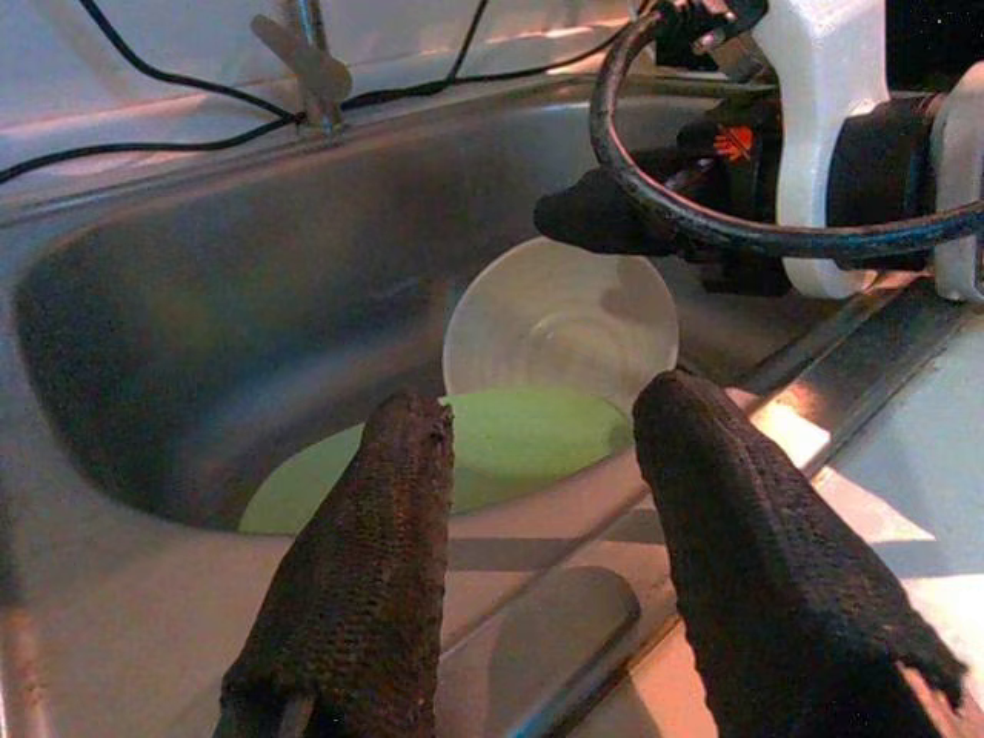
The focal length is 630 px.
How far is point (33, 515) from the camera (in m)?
0.146
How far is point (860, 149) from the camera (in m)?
0.164
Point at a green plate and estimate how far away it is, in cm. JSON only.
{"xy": [525, 438], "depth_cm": 38.9}
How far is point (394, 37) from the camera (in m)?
0.528
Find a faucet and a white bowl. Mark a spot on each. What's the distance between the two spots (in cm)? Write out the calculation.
Faucet: pixel (323, 76), depth ≈ 42.4 cm
White bowl: pixel (555, 314), depth ≈ 45.3 cm
Offset in the image plane ≈ 22.8 cm
Depth offset = 45.3 - 42.4 = 2.9 cm
Distance = sqrt(offset in the image plane^2 + depth offset^2) = sqrt(22.8^2 + 2.9^2) = 23.0 cm
